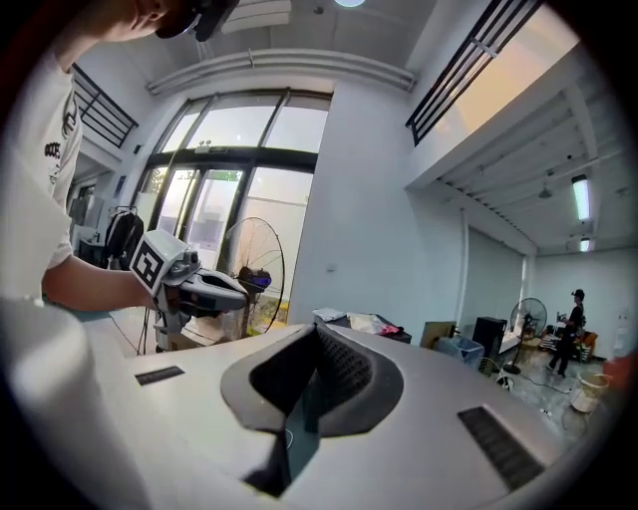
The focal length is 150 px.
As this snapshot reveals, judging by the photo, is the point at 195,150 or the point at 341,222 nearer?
the point at 341,222

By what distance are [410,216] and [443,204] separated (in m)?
0.710

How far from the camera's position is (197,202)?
187.8 centimetres

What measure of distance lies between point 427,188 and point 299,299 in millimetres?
2212

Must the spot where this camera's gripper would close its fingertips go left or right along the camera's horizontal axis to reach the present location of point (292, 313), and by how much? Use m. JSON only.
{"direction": "left", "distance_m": 0.259}

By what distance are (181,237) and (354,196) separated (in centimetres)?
250.0

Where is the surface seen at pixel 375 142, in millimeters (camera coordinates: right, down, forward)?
(812, -1540, 1782)

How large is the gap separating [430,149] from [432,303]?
185.8 centimetres

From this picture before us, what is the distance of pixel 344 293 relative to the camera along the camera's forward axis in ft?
5.157

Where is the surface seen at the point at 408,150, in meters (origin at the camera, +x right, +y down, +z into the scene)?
(1.358, -1.518, 1.814)

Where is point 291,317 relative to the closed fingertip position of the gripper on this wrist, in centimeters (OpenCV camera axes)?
(-27.0, 64.1, 140.0)

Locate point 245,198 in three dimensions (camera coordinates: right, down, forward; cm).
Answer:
(-101.8, -75.0, 194.8)

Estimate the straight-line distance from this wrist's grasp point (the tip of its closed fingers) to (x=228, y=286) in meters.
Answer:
0.188

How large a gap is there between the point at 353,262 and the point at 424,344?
1.509 meters

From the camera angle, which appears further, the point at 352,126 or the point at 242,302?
the point at 352,126

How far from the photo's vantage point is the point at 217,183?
193.1cm

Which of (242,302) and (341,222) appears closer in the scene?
(242,302)

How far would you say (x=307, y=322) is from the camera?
151.6 cm

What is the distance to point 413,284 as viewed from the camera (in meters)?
1.635

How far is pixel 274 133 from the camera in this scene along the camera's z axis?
2.029 meters

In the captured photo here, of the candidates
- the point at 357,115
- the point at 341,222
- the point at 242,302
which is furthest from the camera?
the point at 357,115

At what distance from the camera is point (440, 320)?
5.323ft

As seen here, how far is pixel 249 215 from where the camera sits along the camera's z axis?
1936mm

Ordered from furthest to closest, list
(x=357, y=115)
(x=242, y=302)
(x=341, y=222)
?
(x=357, y=115), (x=341, y=222), (x=242, y=302)

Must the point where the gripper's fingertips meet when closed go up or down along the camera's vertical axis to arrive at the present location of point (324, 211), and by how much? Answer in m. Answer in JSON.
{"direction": "up", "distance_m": 0.498}

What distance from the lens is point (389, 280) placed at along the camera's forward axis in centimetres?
161.8

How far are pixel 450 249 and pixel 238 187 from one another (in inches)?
123.07
